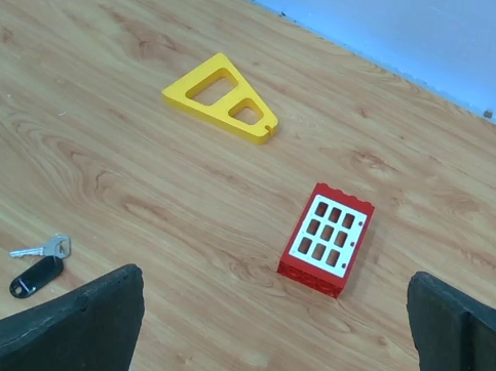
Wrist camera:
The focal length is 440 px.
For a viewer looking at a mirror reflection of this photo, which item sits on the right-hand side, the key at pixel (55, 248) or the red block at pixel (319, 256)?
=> the key
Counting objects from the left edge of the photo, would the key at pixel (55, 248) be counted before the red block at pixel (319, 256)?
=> yes
